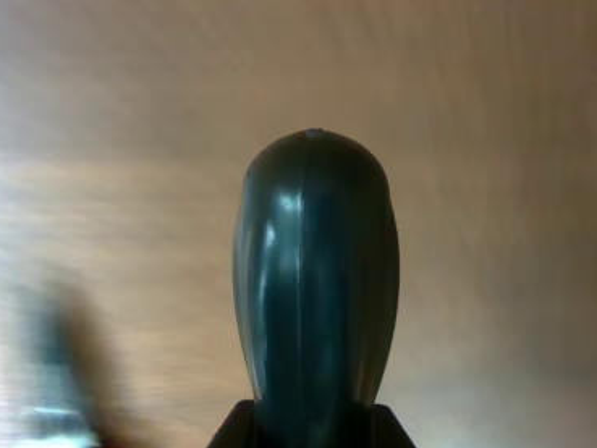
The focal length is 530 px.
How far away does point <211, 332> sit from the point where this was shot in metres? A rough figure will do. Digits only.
0.18
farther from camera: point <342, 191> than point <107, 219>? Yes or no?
No
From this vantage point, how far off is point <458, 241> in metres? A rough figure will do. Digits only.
0.18
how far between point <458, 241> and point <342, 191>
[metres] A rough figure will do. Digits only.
0.13
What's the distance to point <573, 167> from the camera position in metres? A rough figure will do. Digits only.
0.18
